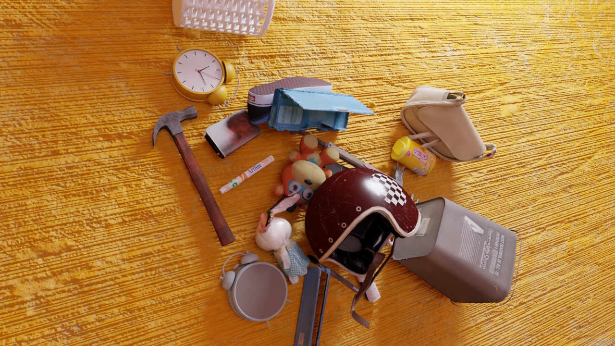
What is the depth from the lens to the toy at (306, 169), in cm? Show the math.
Edges: (327, 145), (298, 205)
Real span across the line of sight ≈ 15.0 cm
Apparent span = √((327 - 298)² + (205 - 145)²) = 67 px
Focal length ≈ 440 px
Distance from the camera = focal length × real span / apparent span = 440 × 15.0 / 67 = 98.5 cm
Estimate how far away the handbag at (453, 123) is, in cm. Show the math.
Edges: (409, 97), (495, 153)
Real span across the line of sight ≈ 26.7 cm
Apparent span = √((495 - 409)² + (153 - 97)²) = 103 px
Distance from the camera = focal length × real span / apparent span = 440 × 26.7 / 103 = 114.1 cm
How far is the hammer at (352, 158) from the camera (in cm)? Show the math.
Edges: (292, 132), (402, 176)
Real span across the line of sight ≈ 28.7 cm
Apparent span = √((402 - 292)² + (176 - 132)²) = 118 px
Distance from the camera = focal length × real span / apparent span = 440 × 28.7 / 118 = 107.0 cm
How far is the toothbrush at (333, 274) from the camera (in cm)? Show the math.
Edges: (307, 255), (358, 291)
Real span across the line of sight ≈ 14.4 cm
Apparent span = √((358 - 307)² + (291 - 255)²) = 62 px
Distance from the camera = focal length × real span / apparent span = 440 × 14.4 / 62 = 102.2 cm
